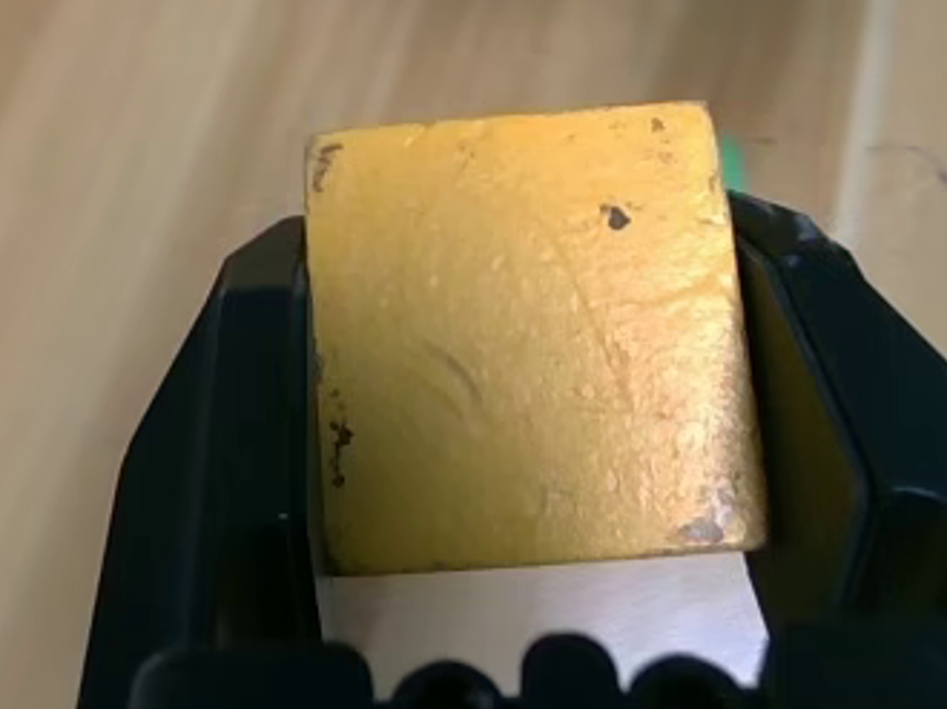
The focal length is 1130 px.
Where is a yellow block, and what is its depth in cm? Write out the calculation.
Location: (523, 276)
Opposite edges: (514, 119), (548, 560)
Apparent span = sqrt((548 - 514)**2 + (560 - 119)**2) = 442 px
True span ~ 4.3 cm
Distance from the camera = focal length * true span / apparent span = 1130 * 4.3 / 442 = 11.0 cm
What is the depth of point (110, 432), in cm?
27.6
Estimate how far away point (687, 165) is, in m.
0.112
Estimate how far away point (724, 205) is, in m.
0.111
